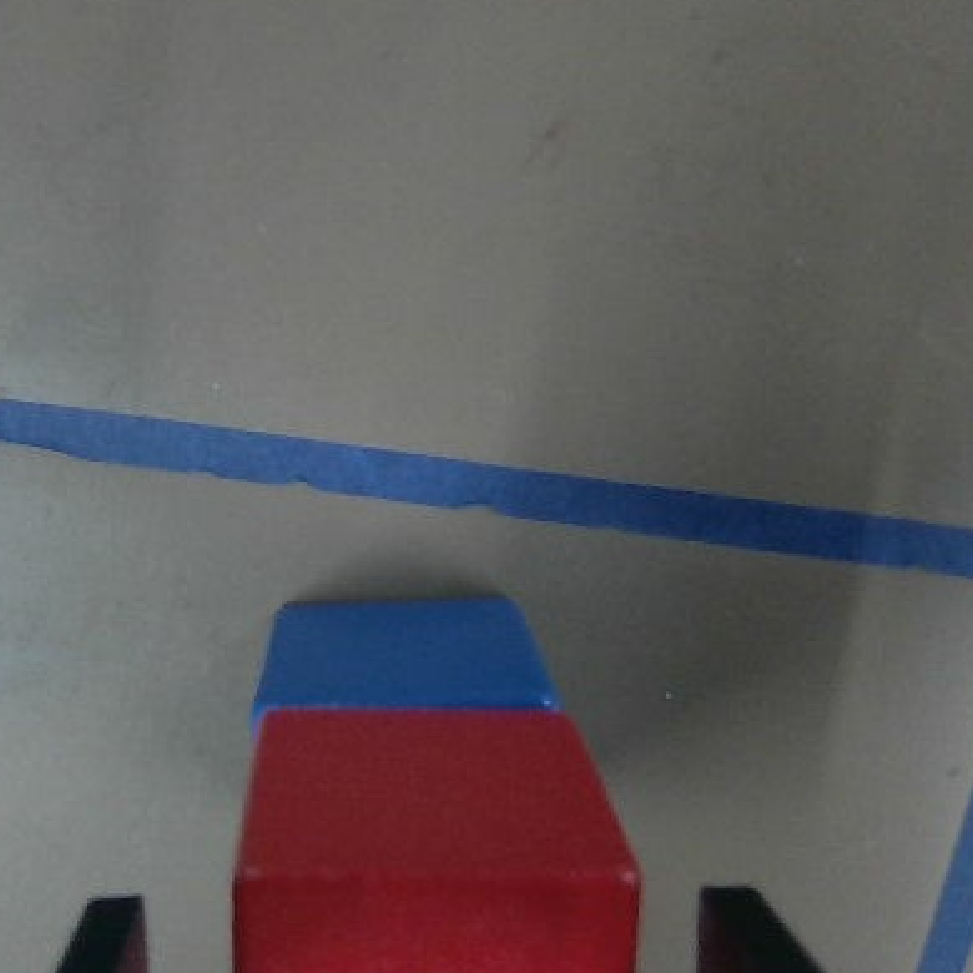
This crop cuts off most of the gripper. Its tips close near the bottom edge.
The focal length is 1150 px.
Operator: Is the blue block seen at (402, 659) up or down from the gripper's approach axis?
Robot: Up.
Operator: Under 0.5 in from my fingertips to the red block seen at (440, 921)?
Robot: Nope.
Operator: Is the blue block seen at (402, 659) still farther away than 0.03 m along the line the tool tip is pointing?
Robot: Yep.
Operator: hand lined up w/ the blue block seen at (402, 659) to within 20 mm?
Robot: Nope.
